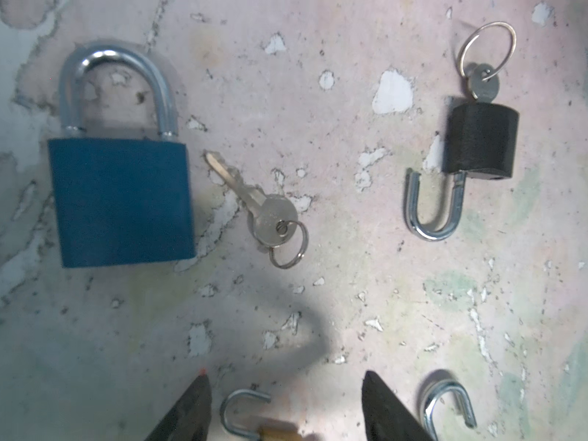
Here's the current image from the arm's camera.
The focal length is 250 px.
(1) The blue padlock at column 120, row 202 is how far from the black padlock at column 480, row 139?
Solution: about 143 millimetres
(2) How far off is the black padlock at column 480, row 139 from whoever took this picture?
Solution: about 116 millimetres
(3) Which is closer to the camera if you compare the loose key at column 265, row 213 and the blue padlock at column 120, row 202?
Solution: the blue padlock
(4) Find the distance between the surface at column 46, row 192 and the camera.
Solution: about 76 millimetres
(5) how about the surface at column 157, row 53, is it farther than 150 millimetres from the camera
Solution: no
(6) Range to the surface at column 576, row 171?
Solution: about 155 millimetres
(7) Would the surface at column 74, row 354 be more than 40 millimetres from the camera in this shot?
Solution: yes
